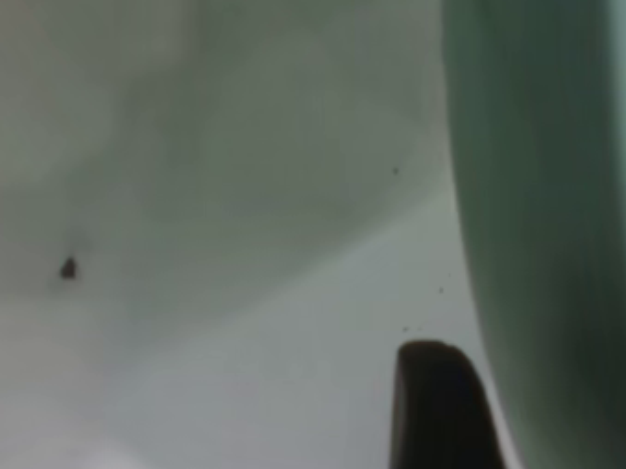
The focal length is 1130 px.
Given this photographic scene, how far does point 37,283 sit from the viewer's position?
232 millimetres

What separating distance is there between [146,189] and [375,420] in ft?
0.281

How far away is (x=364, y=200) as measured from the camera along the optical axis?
280mm

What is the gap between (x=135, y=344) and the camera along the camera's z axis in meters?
0.246

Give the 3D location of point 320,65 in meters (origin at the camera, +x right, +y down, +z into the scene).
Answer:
(0.002, -0.041, 0.270)

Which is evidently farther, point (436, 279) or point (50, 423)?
point (436, 279)

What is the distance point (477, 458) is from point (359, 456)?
0.183m

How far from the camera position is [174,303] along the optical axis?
0.822 ft

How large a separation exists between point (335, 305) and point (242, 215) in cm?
3.5

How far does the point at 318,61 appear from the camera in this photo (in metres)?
0.269

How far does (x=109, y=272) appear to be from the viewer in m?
0.241

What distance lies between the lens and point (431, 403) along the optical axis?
0.112m

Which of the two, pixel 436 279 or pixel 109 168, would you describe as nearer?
pixel 109 168

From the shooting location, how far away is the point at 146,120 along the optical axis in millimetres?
244

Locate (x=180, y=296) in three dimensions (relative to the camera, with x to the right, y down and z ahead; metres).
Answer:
(-0.030, 0.014, 0.251)

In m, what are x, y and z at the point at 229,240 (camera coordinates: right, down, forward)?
(-0.019, 0.002, 0.258)

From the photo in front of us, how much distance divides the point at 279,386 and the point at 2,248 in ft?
0.250

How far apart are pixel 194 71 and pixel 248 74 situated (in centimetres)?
1.4

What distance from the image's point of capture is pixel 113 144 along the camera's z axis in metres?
0.241

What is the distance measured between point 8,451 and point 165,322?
1.69 inches
